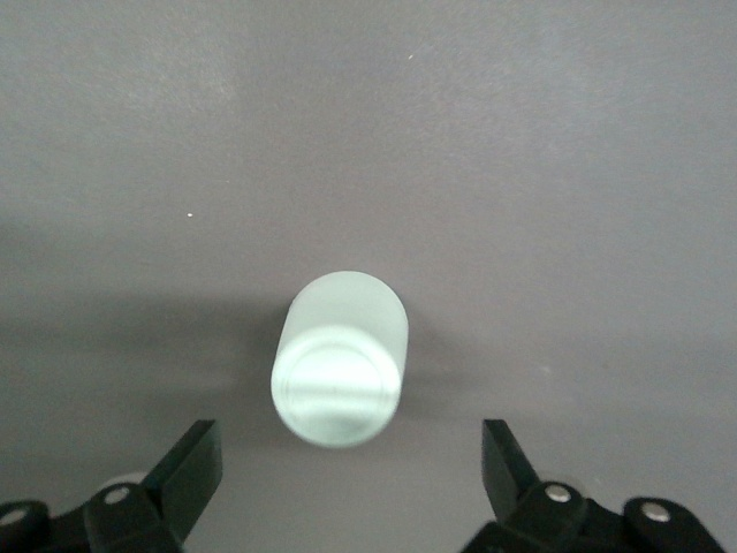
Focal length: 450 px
Input: how far between pixel [400, 123] and pixel [431, 425]
Options: 13.5 inches | 7.3 inches
Output: 7.3 inches
Input: What is the distance between the camera and pixel [400, 123]?
Options: 9.9 inches | 5.1 inches
Output: 9.9 inches
Input: What's the distance to pixel [431, 425] from the camera position?
Options: 2.4 inches | 1.1 inches | 5.1 inches | 11.1 inches
Output: 11.1 inches
Input: depth of pixel [48, 277]
Options: 15.9 inches | 10.4 inches
Output: 10.4 inches
Input: At what distance from the camera does pixel [215, 432] appear?
Options: 6.0 inches | 3.3 inches
Output: 6.0 inches
Input: I want to know how far pixel [527, 271] is from the camera.
Options: 10.5 inches | 16.6 inches
Output: 10.5 inches
